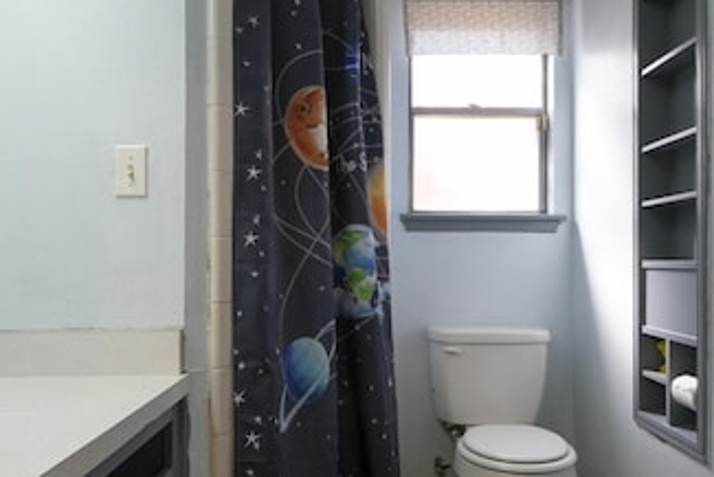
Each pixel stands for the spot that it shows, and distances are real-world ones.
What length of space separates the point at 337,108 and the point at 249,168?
1.48 ft

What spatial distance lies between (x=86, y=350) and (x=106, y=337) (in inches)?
2.0

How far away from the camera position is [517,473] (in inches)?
63.1

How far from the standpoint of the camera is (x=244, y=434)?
1.37m

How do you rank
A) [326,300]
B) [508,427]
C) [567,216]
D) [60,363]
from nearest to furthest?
[60,363] < [326,300] < [508,427] < [567,216]

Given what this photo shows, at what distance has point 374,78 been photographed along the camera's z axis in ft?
6.13

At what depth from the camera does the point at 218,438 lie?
133 cm

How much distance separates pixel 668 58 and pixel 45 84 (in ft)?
5.27

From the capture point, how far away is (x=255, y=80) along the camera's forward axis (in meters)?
1.46

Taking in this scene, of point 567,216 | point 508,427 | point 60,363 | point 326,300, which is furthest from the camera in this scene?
point 567,216

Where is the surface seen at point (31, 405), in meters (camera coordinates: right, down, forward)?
(-0.57, 0.30, 1.02)

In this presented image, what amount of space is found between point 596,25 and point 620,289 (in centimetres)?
99

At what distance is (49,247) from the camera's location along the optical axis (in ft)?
4.28

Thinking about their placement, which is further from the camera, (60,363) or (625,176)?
(625,176)

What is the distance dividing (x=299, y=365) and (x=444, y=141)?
1298 millimetres

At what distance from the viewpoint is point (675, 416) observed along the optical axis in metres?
1.49

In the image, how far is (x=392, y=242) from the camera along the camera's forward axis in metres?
2.31

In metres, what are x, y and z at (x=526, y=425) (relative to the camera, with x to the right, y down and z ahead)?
(0.64, 0.70, 2.00)

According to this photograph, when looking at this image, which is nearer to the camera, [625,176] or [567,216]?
[625,176]

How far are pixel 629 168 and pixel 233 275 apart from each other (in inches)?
50.5

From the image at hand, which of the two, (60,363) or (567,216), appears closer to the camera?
(60,363)

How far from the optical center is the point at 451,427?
2.08m

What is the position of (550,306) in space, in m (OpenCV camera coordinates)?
(0.81, 0.29, 2.24)
